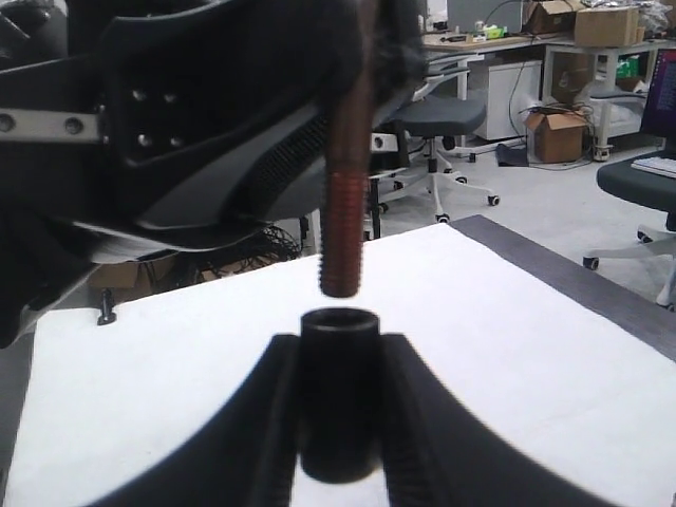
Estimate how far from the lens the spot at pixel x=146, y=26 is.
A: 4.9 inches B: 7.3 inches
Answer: A
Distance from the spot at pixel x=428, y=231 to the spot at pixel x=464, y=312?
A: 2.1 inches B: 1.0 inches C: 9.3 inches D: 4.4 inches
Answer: C
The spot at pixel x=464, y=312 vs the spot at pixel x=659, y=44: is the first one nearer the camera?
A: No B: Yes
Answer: B
